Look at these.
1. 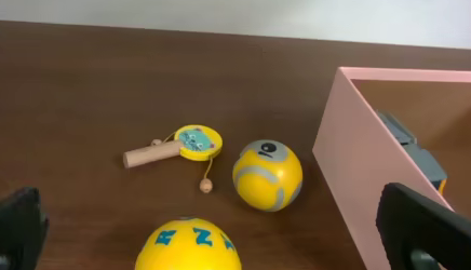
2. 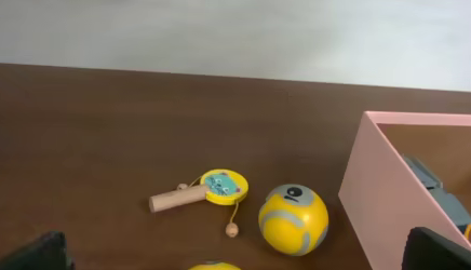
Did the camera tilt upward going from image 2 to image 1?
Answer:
No
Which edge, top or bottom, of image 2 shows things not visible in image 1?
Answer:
Top
